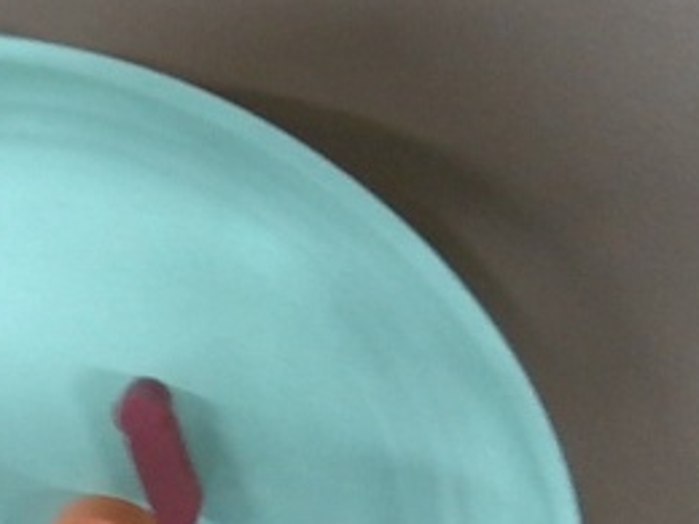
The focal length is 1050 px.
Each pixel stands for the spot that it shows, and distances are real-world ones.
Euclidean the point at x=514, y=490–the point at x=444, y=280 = 1.6 in
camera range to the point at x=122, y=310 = 6.9 in
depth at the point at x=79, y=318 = 6.9 in
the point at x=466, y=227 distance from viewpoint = 6.8 in
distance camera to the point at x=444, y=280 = 5.9 in
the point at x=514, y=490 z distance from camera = 6.7 in
